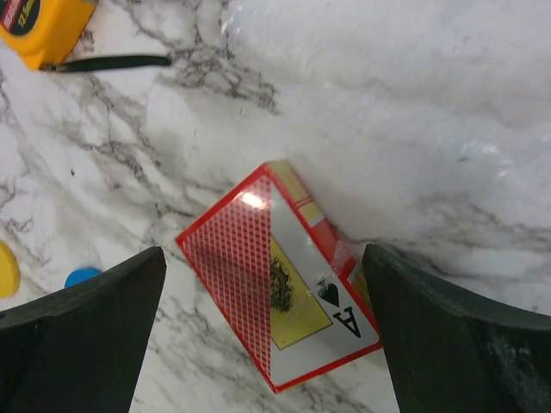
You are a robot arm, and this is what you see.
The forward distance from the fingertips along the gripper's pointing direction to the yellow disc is 0.048 m.
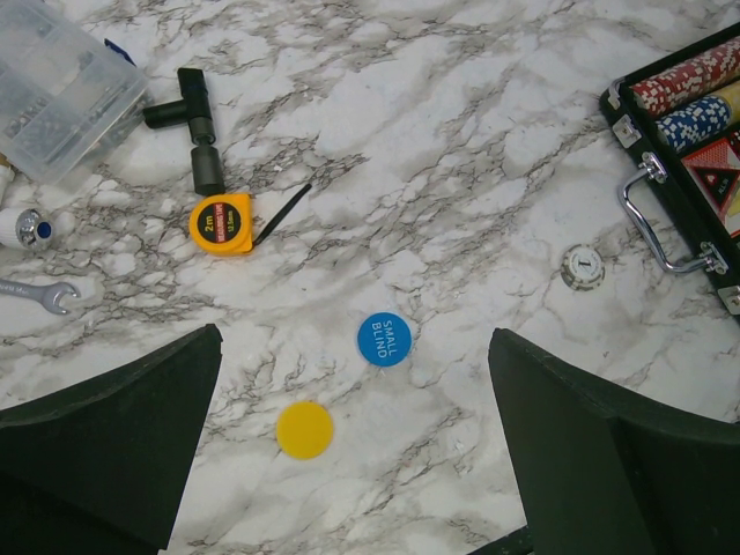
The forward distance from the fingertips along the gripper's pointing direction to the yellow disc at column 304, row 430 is 0.076 m.
